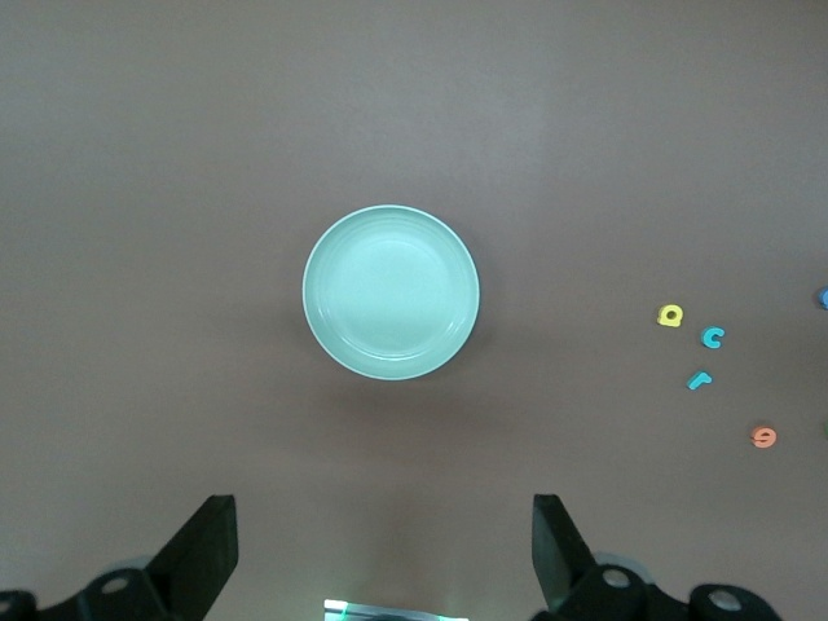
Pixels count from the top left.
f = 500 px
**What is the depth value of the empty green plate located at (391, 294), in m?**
0.583 metres

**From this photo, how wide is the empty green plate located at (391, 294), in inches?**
7.9 inches

